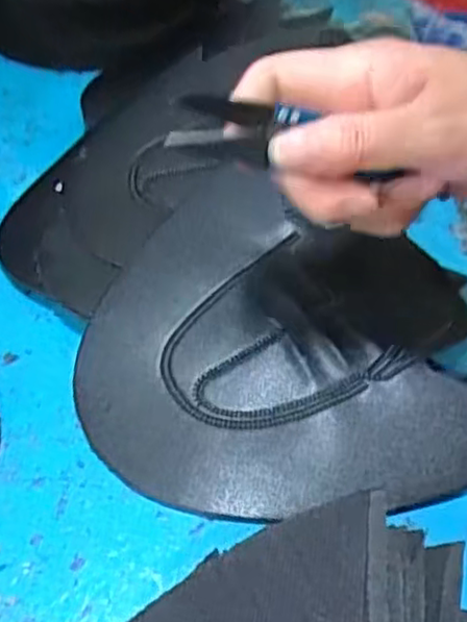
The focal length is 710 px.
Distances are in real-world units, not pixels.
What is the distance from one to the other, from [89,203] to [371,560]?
24.1cm

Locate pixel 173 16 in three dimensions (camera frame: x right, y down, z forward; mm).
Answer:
(-47, -233, 565)

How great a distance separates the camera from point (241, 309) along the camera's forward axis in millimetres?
306

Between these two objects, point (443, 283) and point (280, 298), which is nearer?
point (280, 298)

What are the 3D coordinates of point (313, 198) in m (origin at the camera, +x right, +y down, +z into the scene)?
(0.029, -0.041, 0.258)

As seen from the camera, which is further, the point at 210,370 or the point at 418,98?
the point at 210,370

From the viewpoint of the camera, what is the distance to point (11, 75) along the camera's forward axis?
524mm

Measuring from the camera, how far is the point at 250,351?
0.975 ft

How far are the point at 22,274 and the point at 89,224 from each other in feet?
0.132

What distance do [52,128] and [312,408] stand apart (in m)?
0.275

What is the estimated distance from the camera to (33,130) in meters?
0.461

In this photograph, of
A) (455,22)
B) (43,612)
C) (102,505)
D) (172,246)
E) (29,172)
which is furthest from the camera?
(455,22)

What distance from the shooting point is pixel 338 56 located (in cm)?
25.8

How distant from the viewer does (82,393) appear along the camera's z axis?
294 millimetres

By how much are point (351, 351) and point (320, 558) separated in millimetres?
118

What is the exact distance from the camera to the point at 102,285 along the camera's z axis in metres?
0.330

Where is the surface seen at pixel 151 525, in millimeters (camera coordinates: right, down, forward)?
(-29, 77, 256)

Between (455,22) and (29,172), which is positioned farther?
(455,22)

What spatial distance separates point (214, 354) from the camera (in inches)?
11.72

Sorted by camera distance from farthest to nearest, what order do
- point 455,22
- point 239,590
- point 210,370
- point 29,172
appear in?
1. point 455,22
2. point 29,172
3. point 210,370
4. point 239,590

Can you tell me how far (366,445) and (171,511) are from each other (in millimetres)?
78

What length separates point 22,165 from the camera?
432 mm

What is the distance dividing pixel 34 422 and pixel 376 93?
18.4cm
